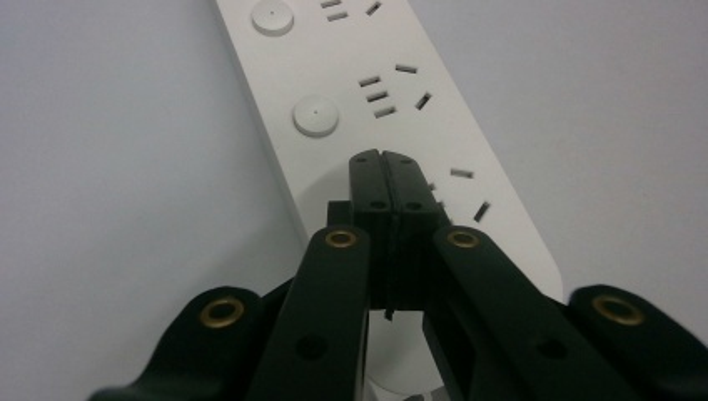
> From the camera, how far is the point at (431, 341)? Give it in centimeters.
7.8 centimeters
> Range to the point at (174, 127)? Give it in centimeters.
14.6 centimeters
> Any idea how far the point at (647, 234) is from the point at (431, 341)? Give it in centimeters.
12.7 centimeters
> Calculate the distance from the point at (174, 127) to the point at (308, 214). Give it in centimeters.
7.8 centimeters
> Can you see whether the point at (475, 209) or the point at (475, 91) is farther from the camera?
the point at (475, 91)
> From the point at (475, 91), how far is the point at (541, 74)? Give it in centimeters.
3.6 centimeters
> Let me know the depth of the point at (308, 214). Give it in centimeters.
10.7 centimeters
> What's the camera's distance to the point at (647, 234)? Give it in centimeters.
14.8 centimeters
